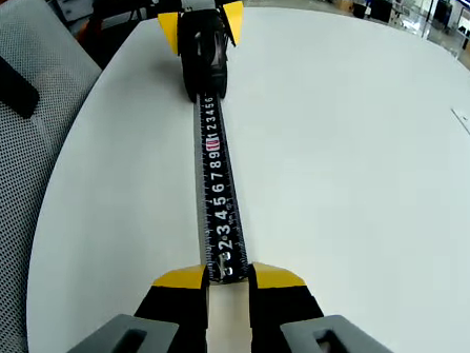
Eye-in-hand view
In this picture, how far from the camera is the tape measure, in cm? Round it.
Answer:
13 cm
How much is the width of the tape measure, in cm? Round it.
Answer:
2 cm
